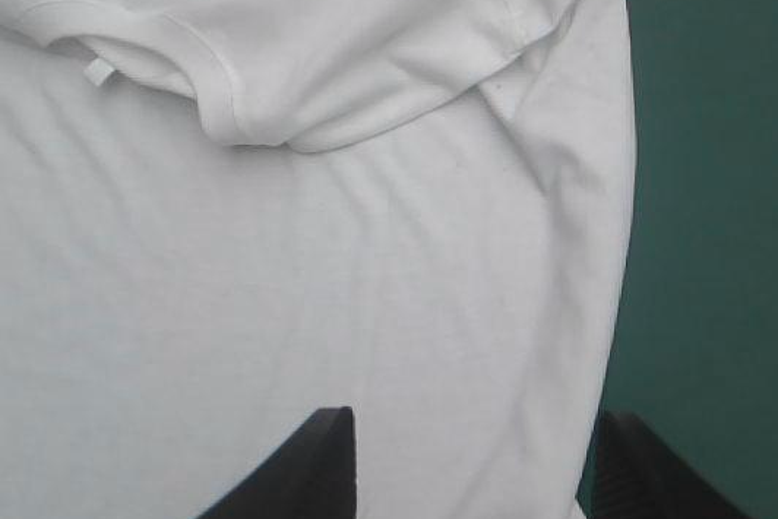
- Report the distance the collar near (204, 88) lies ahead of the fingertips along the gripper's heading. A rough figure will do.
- Looks like 11 inches.
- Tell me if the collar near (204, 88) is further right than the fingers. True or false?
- False.
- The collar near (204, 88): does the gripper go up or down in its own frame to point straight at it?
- Move up.
